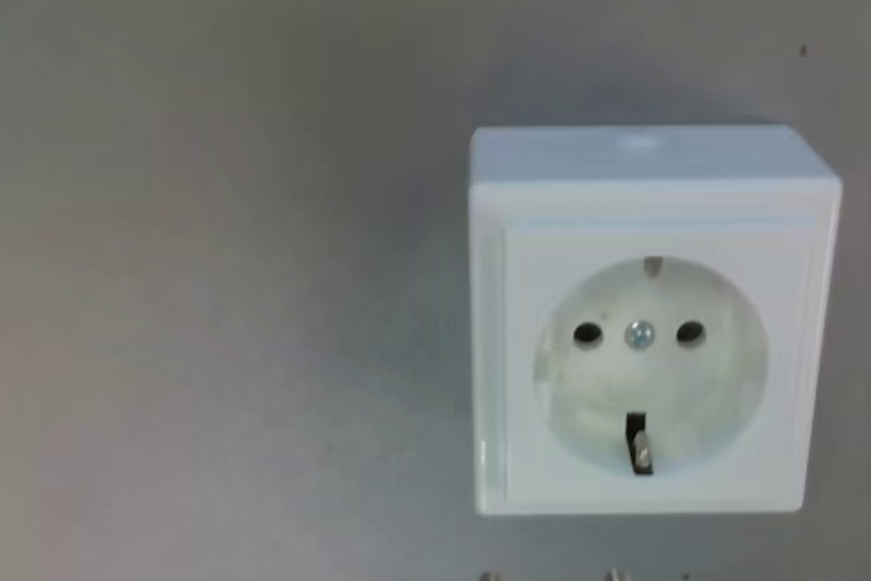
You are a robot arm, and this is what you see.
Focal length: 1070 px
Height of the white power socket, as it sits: 5.1 centimetres
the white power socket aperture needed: 5.8 centimetres
